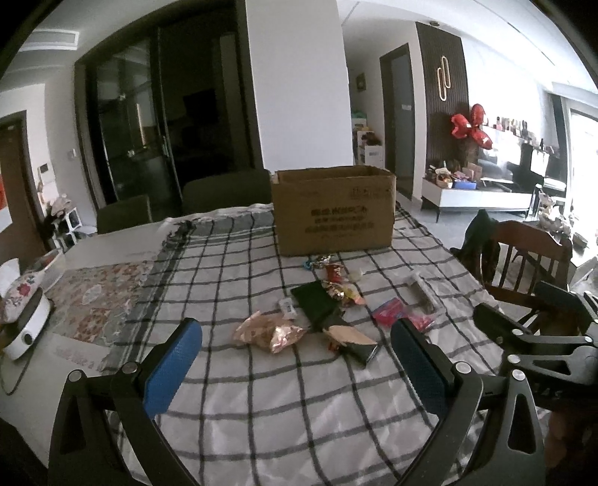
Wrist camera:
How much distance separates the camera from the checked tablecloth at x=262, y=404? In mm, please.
213
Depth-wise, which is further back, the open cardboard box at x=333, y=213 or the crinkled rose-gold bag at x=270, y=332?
open cardboard box
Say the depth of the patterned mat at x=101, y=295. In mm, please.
398
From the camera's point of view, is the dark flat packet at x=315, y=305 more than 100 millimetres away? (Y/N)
Y
